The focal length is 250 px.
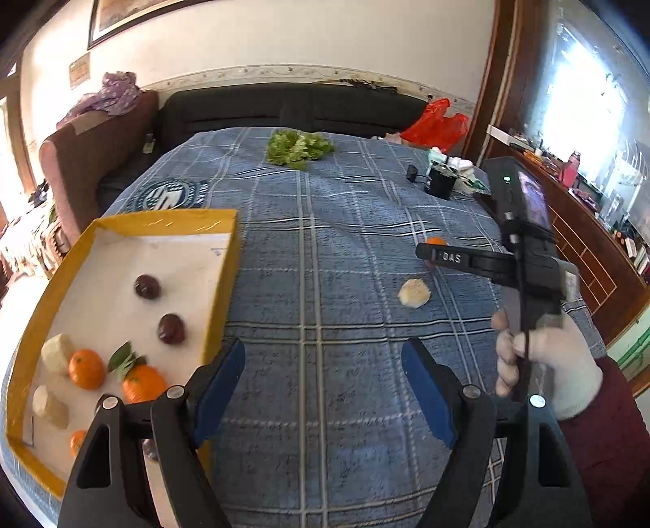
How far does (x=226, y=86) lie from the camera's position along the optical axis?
44.39 inches

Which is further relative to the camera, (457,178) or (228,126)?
(228,126)

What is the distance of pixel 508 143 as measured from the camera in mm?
876

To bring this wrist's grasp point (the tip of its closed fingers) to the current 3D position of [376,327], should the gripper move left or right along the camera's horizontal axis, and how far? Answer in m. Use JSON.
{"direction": "right", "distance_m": 0.049}

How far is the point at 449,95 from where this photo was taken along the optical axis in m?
1.274

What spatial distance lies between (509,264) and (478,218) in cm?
30.8

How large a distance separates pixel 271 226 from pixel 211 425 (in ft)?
0.882

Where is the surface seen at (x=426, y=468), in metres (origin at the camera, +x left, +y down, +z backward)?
(-0.077, 0.146, -0.133)

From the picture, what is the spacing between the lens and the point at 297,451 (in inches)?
5.60

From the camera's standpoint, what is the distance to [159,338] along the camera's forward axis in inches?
6.69

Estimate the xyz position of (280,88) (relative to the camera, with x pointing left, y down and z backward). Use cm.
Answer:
(25.1, -107.3, -114.6)

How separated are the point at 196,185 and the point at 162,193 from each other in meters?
0.065

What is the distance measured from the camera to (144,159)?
1030mm

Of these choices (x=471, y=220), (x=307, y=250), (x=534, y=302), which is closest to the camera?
(x=534, y=302)

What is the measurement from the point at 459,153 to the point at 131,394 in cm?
192.9

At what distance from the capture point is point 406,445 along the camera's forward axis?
148mm

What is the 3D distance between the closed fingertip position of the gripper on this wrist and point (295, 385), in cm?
7.4

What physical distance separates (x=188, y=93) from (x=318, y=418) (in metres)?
1.761

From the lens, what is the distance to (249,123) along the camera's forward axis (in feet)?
4.020

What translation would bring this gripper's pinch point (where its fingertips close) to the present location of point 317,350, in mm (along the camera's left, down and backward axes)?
(5, 30, -72)

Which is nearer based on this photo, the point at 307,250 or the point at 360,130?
the point at 307,250

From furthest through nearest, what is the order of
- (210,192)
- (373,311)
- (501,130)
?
(501,130)
(210,192)
(373,311)

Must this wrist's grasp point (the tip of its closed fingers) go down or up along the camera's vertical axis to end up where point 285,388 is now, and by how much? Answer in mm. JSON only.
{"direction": "down", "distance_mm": 54}

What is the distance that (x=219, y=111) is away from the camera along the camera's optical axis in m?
1.164

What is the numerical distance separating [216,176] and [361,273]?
0.313 metres

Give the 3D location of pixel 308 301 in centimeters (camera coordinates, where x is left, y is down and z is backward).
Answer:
(1.4, 2.7, -23.8)

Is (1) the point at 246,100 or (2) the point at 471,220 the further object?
(1) the point at 246,100
